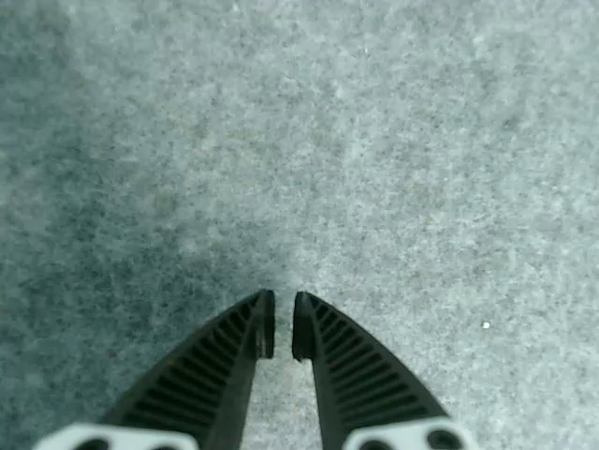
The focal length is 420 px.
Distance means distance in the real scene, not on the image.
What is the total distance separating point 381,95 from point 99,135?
90 mm

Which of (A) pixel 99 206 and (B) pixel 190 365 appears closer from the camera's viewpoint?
(B) pixel 190 365

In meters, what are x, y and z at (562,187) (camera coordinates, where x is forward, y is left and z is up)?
(0.147, -0.087, 0.013)

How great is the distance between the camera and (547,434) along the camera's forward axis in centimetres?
13.5

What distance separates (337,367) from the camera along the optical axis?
0.10 metres

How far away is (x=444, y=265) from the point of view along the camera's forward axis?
0.14 metres

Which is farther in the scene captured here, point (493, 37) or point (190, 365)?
point (493, 37)

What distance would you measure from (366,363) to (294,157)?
69mm

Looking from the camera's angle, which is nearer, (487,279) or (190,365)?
(190,365)

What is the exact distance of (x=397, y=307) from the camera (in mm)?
134

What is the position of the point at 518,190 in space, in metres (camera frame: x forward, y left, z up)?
(0.145, -0.071, 0.012)

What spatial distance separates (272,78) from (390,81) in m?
0.04

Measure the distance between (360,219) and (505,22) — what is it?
0.301 ft

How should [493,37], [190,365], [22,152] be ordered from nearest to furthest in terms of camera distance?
[190,365]
[22,152]
[493,37]

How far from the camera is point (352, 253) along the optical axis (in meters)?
0.14

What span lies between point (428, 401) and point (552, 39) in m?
0.14

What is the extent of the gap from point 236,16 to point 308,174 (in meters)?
0.06

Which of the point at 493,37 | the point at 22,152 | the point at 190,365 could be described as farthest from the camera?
the point at 493,37

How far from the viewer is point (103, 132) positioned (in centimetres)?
12.9

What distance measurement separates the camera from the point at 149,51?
0.13 meters

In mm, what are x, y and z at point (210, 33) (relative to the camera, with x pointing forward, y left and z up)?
(137, 33, 62)

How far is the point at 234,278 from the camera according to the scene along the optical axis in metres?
0.13

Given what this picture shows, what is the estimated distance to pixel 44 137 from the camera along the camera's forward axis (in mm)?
126
